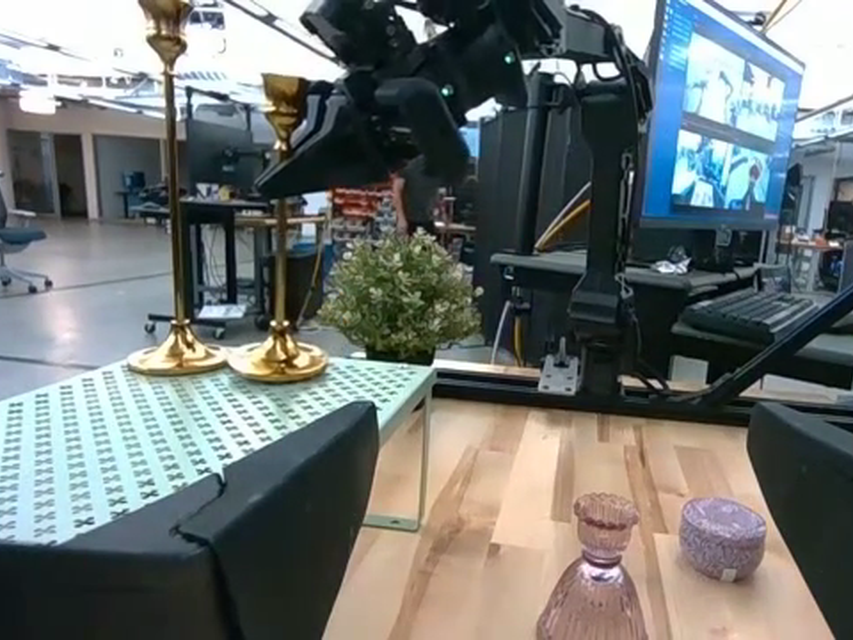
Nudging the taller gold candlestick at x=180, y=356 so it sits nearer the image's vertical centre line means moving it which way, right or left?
Right
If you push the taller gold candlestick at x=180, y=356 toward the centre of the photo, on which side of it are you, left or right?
Left
